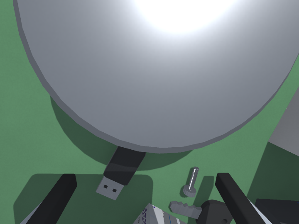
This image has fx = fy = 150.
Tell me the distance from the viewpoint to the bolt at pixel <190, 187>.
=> about 8.6 cm
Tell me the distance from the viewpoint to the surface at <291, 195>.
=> about 9.6 cm
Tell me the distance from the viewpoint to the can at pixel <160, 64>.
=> about 4.2 cm
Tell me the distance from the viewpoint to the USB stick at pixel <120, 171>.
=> about 7.7 cm
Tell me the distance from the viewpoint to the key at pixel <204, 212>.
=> about 9.2 cm
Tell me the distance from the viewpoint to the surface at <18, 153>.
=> about 8.1 cm
